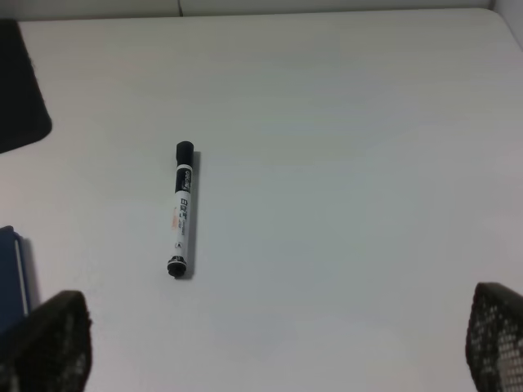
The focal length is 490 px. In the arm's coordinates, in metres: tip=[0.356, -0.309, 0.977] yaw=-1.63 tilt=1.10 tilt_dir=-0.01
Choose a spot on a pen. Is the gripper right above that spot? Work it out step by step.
Pen: at (182, 210)
Spot straight below the gripper: below the picture
Gap right in the picture: about -0.092 m
Gap up in the picture: about 0.216 m
Picture right, in the arm's axes = (cos(yaw), sin(yaw)) = (cos(-1.63), sin(-1.63)) = (-0.059, -0.998)
Picture up, in the arm's axes = (-sin(yaw), cos(yaw)) = (0.998, -0.059)
Move = gap right * picture right + gap up * picture up = -0.092 * (-0.059, -0.998) + 0.216 * (0.998, -0.059) = (0.221, 0.079) m
Target = tip + move = (0.356, -0.309) + (0.221, 0.079) = (0.577, -0.230) m
Distance to move = sqrt(0.221^2 + 0.079^2) = 0.235 m
Lined up (within 0.02 m)? 0.235 >= 0.02, so no
